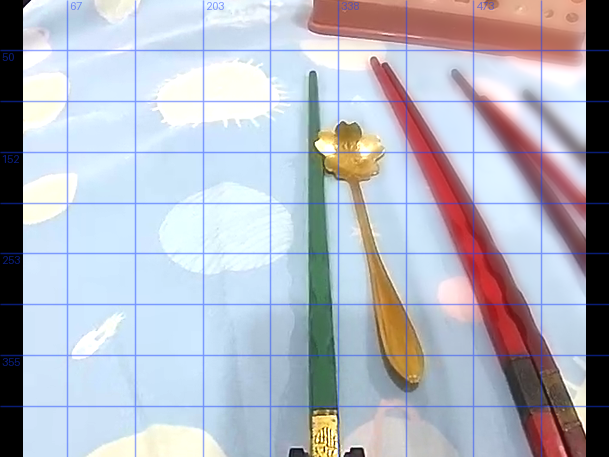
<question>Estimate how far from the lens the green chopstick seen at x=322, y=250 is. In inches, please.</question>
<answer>Looks like 7.0 in.</answer>
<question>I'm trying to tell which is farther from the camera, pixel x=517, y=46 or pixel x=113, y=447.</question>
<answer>pixel x=517, y=46</answer>
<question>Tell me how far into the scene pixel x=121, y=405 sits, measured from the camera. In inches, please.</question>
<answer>5.3 in.</answer>
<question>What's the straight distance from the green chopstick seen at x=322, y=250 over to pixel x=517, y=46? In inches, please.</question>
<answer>My estimate is 8.9 in.</answer>
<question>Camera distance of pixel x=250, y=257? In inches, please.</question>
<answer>The depth is 7.0 in.</answer>
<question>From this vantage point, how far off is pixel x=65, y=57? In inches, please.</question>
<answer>Maybe 11.9 in.</answer>
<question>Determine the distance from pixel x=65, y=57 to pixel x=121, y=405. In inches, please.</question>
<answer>Estimated: 9.9 in.</answer>
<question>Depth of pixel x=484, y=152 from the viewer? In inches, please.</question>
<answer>I'd estimate 8.9 in.</answer>
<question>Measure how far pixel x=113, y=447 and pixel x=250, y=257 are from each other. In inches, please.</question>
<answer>They're about 3.1 in apart.</answer>
